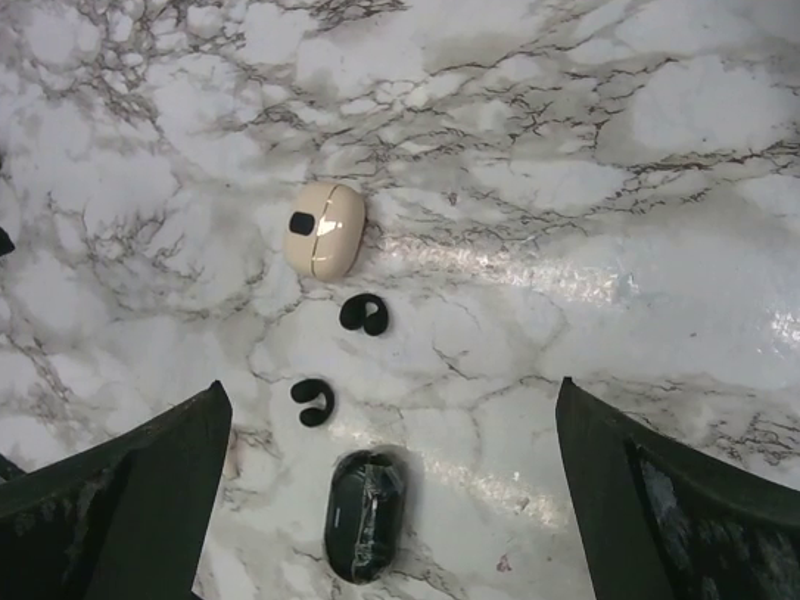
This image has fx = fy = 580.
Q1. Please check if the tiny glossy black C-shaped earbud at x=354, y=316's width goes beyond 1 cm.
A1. yes

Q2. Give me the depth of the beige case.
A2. 31.1 cm

